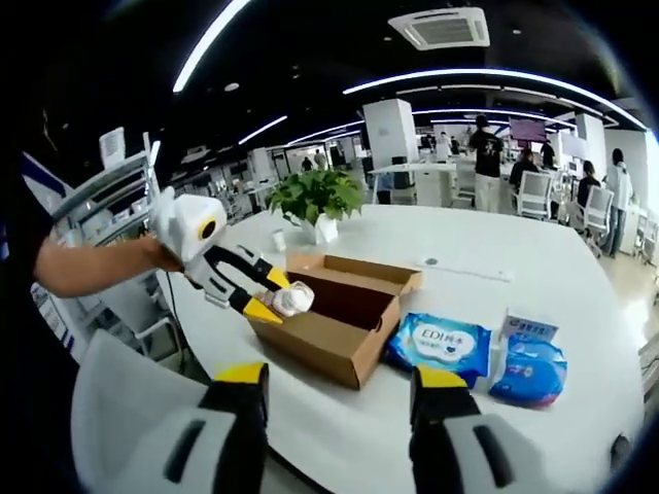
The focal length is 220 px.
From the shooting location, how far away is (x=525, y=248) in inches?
21.41

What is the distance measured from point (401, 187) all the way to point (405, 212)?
12.890 feet

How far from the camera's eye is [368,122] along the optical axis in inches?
193.74

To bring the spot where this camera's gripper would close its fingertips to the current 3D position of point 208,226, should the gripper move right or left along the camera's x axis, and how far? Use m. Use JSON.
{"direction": "left", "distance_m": 0.145}

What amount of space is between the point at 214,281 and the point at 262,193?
5990 mm

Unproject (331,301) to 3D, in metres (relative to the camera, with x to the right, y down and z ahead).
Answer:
(-0.017, 0.079, 0.474)

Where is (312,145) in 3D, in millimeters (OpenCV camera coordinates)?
(-806, -3647, 5855)

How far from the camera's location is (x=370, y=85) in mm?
3183

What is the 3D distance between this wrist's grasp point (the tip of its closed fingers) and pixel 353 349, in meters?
0.28

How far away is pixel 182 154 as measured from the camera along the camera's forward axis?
4326 millimetres

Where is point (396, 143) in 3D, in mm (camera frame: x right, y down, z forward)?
(1501, -3160, 4850)

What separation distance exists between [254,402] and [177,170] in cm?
704.3

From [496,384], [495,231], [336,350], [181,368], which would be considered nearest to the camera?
[496,384]

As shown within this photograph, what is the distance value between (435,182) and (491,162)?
100.4cm

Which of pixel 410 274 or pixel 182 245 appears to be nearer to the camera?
pixel 182 245

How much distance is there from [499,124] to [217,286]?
7.04 meters

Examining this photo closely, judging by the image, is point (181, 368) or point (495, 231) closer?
point (495, 231)

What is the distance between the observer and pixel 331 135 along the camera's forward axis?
5.72 metres

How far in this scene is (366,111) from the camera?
4.75 m

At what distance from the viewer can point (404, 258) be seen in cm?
65.2

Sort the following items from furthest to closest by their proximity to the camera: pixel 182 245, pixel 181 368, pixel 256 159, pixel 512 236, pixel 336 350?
1. pixel 256 159
2. pixel 181 368
3. pixel 512 236
4. pixel 336 350
5. pixel 182 245

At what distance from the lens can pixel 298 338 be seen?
32.3 centimetres

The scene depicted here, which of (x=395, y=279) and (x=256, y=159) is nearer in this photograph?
(x=395, y=279)

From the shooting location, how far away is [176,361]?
36.25 inches

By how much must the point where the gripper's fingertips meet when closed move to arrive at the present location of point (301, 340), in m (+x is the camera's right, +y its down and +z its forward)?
(-0.070, 0.061, 0.193)

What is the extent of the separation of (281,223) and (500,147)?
2717 millimetres

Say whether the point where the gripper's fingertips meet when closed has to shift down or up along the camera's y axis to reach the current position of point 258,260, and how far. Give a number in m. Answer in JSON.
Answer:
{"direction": "up", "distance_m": 0.061}
